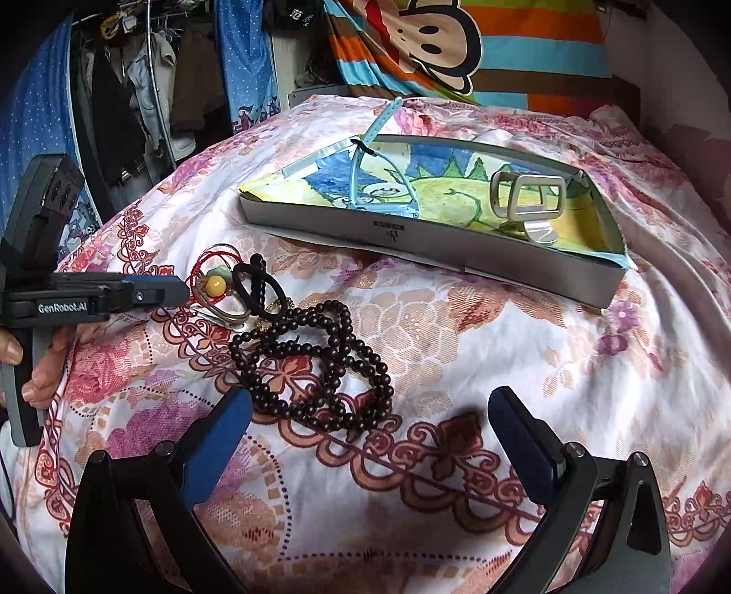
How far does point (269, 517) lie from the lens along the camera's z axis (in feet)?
0.296

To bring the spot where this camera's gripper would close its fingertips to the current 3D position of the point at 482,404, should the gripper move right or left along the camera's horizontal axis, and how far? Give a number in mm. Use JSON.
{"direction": "right", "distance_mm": 52}

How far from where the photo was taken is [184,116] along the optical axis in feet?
2.367

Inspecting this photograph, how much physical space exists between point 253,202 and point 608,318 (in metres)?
0.316

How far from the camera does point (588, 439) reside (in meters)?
0.090

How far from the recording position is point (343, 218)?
20.4 centimetres

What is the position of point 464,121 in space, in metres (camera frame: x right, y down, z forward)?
(0.329, -0.636, 0.757)

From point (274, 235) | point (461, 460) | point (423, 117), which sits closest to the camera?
point (461, 460)

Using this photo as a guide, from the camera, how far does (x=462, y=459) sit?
0.333ft

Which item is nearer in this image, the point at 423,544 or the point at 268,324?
the point at 423,544

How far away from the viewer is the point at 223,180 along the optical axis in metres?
0.337

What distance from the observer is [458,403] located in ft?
0.393

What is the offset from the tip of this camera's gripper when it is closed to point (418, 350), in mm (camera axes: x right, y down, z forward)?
(25, -15, 15)

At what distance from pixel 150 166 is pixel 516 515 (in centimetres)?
166.0

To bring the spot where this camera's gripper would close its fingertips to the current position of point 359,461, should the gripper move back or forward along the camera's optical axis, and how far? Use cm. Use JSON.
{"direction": "back", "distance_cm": 2.0}

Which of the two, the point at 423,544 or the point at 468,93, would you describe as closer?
the point at 423,544

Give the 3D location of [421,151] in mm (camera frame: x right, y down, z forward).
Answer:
(80, -229, 359)

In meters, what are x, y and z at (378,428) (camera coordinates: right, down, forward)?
(0.005, 0.055, 0.120)

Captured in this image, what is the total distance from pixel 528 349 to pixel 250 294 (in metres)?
0.205

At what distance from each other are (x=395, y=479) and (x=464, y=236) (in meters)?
0.141

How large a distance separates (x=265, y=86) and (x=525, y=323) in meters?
1.409

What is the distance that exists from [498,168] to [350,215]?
9.41 inches

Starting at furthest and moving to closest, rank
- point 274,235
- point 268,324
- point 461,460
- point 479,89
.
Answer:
point 479,89
point 274,235
point 268,324
point 461,460

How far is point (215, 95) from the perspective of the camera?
2.556 feet

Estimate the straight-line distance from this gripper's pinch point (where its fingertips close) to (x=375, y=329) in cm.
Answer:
3.4

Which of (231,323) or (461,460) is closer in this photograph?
(461,460)

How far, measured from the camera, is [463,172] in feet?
1.032
